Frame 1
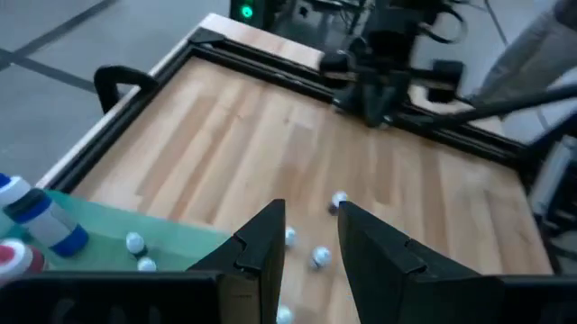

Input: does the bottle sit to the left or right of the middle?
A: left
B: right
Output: A
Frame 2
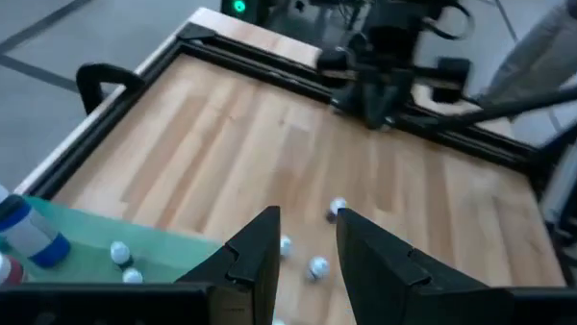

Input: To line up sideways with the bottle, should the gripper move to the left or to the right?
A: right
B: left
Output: B
